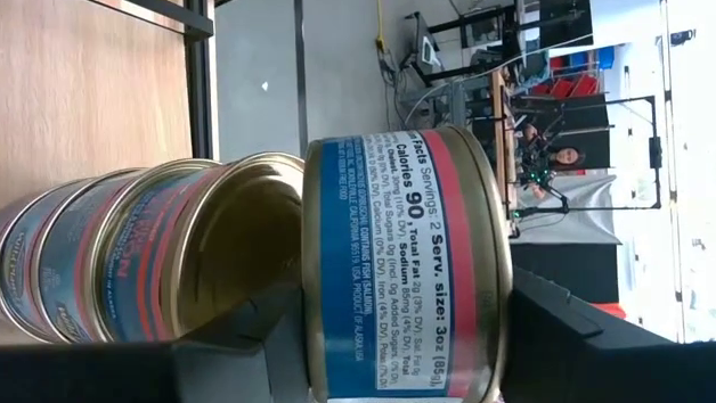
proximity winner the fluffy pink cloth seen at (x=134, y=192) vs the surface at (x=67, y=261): Not visible
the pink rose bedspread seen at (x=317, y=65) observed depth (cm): Not in view
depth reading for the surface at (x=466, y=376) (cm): 8.0
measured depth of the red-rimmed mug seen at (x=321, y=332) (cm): No red-rimmed mug in this image
